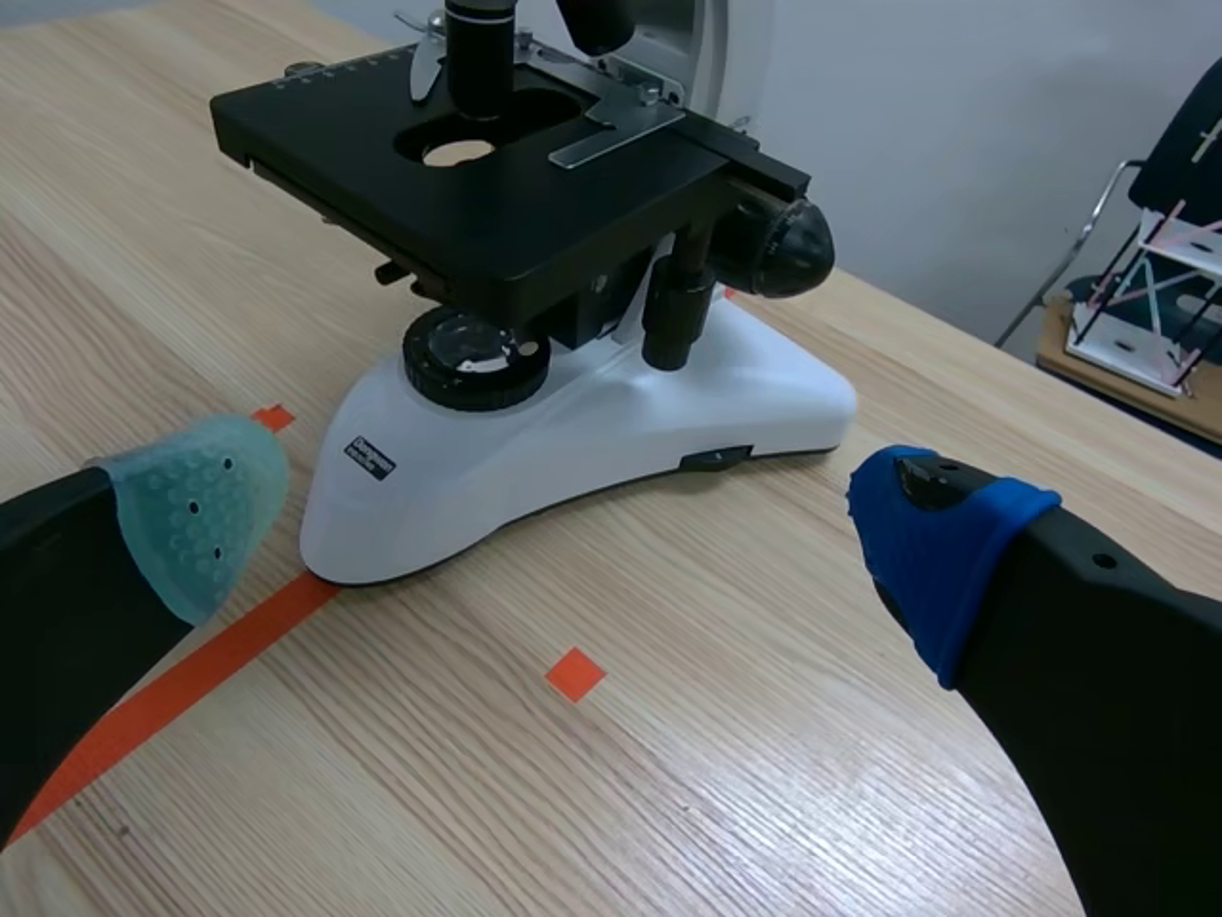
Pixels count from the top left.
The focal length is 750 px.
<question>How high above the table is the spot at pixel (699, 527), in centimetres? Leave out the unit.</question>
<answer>0.0</answer>
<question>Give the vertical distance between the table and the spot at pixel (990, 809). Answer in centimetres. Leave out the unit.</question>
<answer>0.0</answer>
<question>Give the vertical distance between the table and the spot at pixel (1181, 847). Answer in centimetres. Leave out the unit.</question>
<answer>24.1</answer>
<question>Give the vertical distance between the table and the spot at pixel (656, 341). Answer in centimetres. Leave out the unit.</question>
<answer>10.0</answer>
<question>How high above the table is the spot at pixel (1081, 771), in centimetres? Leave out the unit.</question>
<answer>23.5</answer>
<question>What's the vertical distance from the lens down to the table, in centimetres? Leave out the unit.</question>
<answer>30.6</answer>
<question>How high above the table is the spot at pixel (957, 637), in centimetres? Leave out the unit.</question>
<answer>22.7</answer>
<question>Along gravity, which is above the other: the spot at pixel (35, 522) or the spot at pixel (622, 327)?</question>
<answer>spot at pixel (35, 522)</answer>
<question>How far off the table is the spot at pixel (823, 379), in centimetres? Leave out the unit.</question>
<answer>4.6</answer>
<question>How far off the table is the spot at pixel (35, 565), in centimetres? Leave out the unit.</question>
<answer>23.4</answer>
